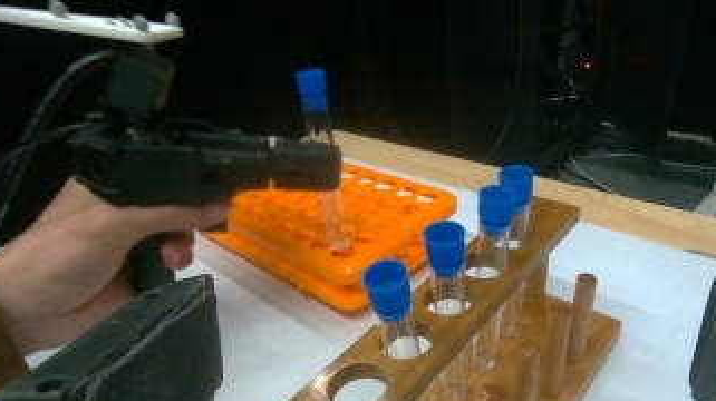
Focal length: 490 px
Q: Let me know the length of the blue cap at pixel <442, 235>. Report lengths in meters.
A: Around 0.02 meters.
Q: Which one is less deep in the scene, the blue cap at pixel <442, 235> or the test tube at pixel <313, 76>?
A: The blue cap.
